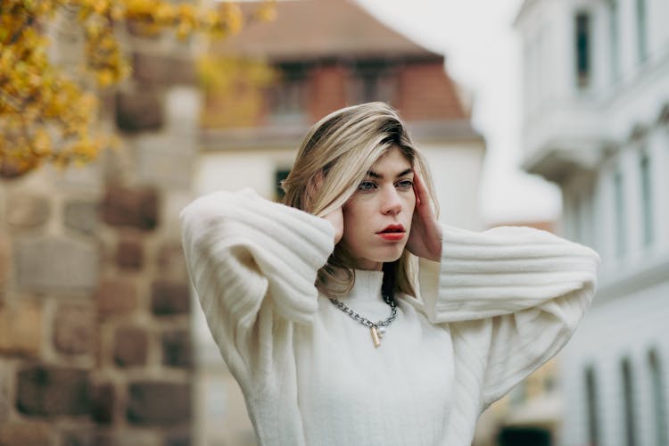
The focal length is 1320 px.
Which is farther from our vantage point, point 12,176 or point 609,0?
point 609,0

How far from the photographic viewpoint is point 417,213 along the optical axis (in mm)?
3400

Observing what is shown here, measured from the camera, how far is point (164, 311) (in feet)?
33.0

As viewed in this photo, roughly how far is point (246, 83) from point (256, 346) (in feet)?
106

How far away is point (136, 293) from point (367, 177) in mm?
6901

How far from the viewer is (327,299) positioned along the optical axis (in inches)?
131

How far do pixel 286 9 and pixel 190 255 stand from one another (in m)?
35.9

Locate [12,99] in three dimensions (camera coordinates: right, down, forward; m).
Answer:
(-1.20, -0.46, 4.90)

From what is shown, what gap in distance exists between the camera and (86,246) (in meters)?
7.74

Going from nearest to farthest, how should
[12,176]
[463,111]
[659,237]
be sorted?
1. [12,176]
2. [659,237]
3. [463,111]

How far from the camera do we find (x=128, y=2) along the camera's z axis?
5.48 metres

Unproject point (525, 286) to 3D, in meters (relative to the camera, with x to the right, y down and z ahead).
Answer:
(0.48, 0.16, 3.34)

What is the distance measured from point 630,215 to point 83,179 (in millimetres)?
20153

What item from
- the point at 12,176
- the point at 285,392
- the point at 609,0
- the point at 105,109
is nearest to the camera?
the point at 285,392

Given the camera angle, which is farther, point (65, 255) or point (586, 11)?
point (586, 11)

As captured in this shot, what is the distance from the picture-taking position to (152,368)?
392 inches

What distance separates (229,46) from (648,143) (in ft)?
42.6

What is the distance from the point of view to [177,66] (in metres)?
10.4

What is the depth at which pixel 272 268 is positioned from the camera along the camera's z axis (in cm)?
299

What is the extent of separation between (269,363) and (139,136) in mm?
7102

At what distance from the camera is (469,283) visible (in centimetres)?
335

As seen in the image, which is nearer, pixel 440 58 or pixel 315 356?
pixel 315 356

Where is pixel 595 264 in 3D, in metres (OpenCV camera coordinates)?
(0.67, 0.11, 3.38)
